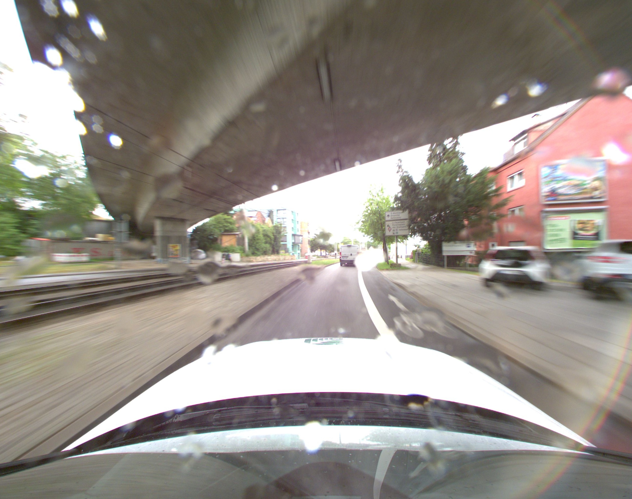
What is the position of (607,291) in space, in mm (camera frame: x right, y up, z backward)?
(7429, -1118, -6129)

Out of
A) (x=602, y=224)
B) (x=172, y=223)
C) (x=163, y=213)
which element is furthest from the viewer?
(x=172, y=223)

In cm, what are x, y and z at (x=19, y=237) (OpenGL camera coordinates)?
(-3683, 129, -2894)

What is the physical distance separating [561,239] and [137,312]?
78.9 feet

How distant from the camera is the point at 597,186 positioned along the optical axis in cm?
1628

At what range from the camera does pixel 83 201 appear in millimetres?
39893

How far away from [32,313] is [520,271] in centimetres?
1421

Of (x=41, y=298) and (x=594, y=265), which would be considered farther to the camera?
(x=41, y=298)

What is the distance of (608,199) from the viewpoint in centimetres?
1623

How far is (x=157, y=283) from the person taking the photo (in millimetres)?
10690

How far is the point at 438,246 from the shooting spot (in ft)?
63.7

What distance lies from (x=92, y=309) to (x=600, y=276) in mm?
13080

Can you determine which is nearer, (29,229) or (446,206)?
(446,206)

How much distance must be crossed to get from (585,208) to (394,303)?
1940 centimetres

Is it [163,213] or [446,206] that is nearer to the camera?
[446,206]

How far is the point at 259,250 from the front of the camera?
50.0 metres

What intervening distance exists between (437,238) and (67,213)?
165 feet

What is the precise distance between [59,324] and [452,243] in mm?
20357

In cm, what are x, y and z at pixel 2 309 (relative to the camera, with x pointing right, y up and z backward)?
(-860, -163, -639)

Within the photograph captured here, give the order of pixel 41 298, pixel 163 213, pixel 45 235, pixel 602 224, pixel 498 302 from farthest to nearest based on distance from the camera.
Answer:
pixel 45 235, pixel 163 213, pixel 602 224, pixel 41 298, pixel 498 302

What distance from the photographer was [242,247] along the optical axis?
4862cm

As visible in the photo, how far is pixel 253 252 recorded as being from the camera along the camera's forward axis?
48815 millimetres

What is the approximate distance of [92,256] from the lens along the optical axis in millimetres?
34081
